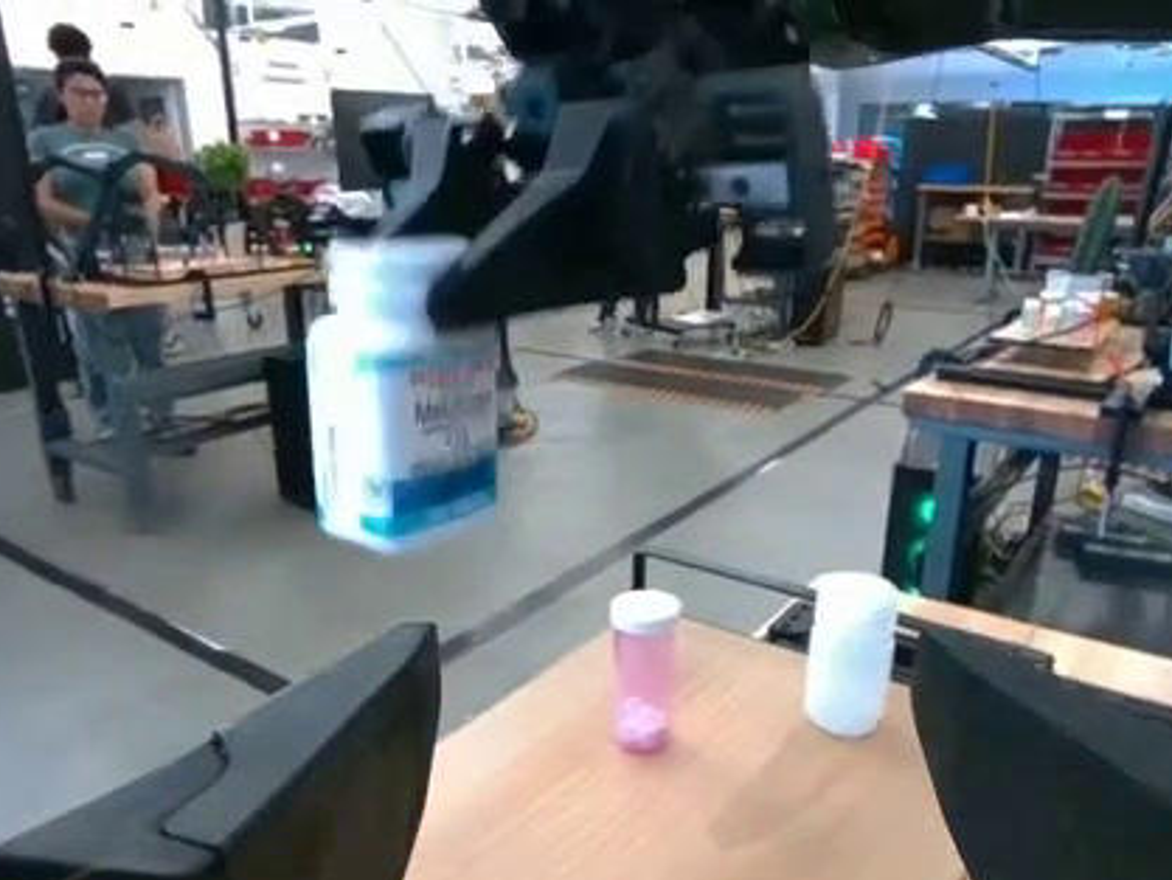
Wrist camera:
Operator: Estimate the real-world distance between the blue label near 448,496 and the pink-capped bottle near 647,608. Answer in cm. Return JSON.
Robot: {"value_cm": 10.6}
Operator: Find the true width of the white bottle near 397,375. Answer in cm. Return JSON.
Robot: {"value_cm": 5.3}
Operator: real length of the white bottle near 397,375 in cm? Return JSON.
Robot: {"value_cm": 8.9}
